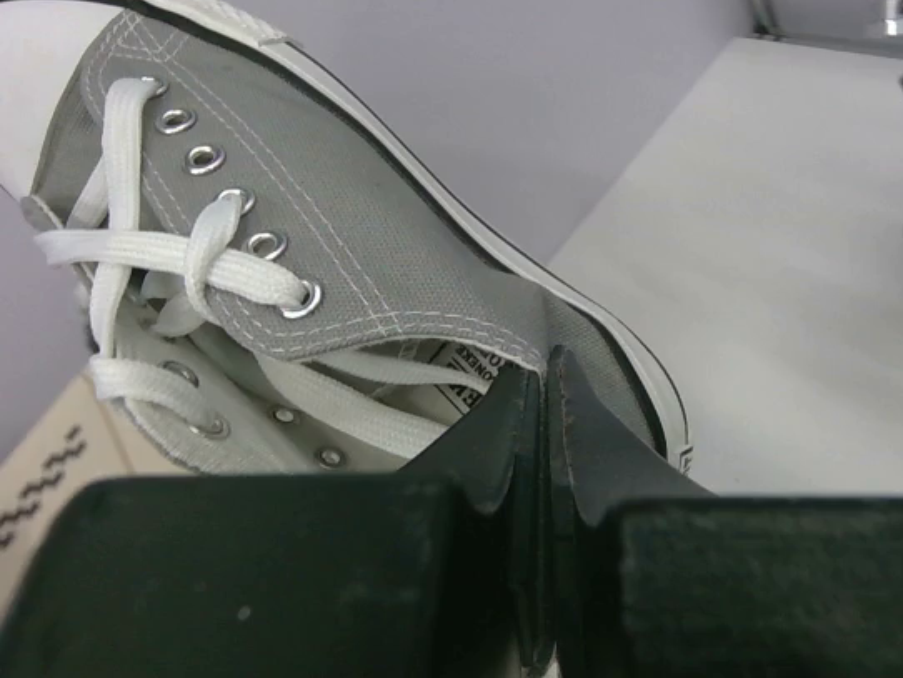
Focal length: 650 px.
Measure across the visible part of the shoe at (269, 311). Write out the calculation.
Physical span ≈ 9.1 cm
Opposite edges: (155, 445), (409, 150)
Apparent span = √((409 − 155)² + (445 − 150)²) = 389 px
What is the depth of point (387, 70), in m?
0.70
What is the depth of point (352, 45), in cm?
66.7
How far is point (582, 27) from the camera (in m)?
0.83
